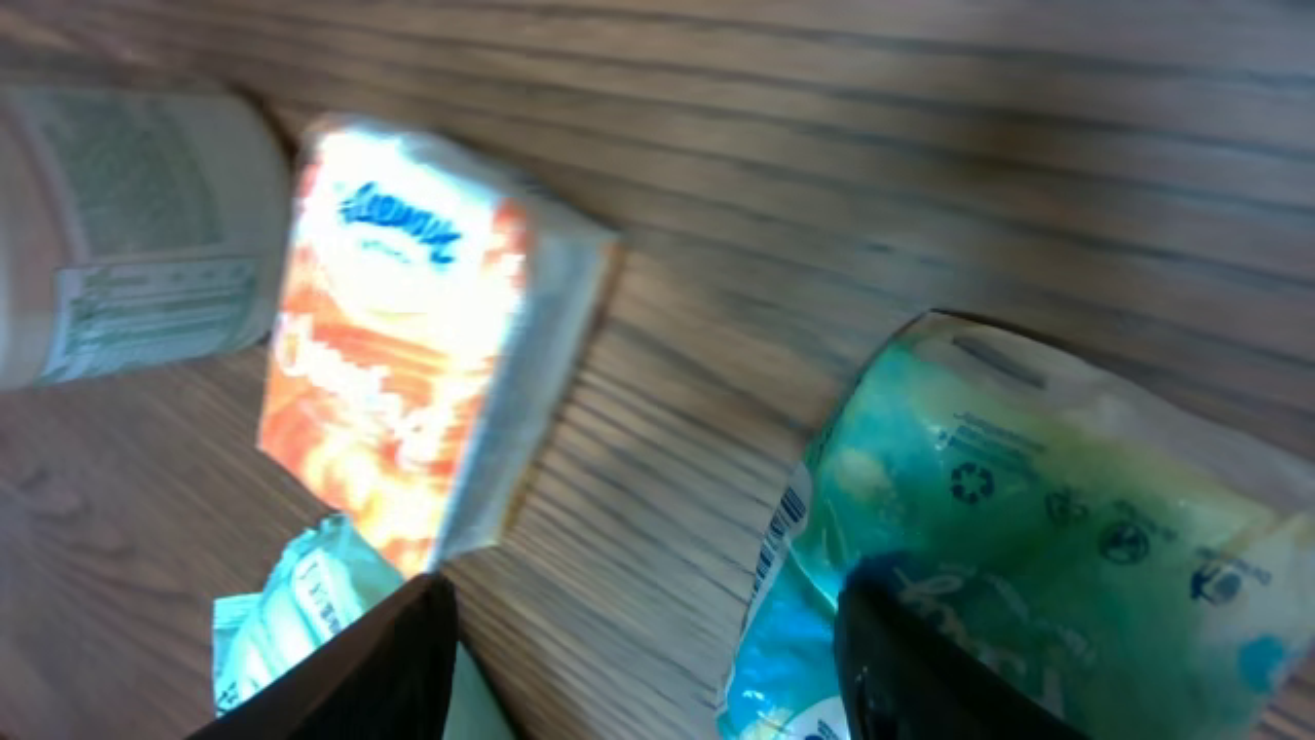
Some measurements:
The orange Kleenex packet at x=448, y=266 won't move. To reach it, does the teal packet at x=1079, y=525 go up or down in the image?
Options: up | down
up
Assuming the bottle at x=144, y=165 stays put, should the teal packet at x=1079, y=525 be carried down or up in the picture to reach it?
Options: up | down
up
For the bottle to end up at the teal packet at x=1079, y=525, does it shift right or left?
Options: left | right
right
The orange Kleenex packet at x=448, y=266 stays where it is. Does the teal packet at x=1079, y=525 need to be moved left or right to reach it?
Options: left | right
left
